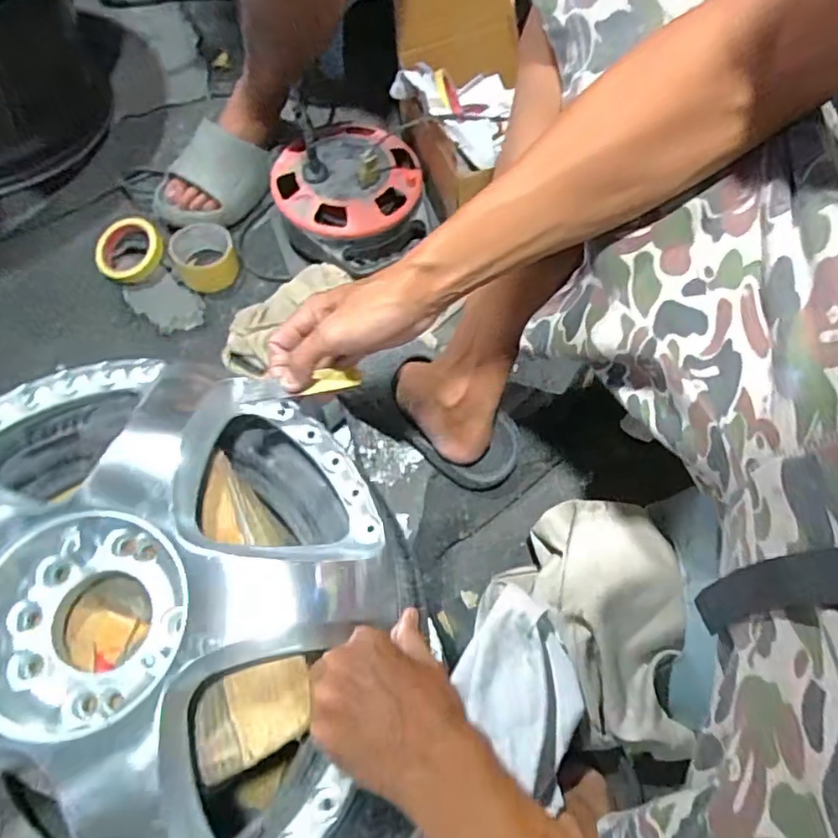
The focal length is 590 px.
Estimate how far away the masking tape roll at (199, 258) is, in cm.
83.6
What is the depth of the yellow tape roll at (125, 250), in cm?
86.8
